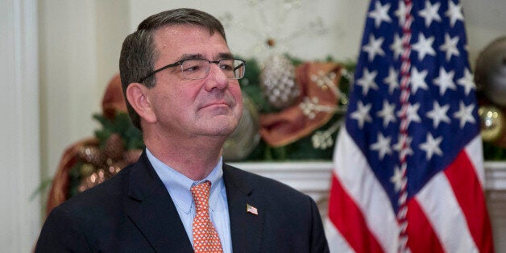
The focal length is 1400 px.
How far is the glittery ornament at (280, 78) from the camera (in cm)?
683.8
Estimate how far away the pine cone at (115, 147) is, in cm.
663.7
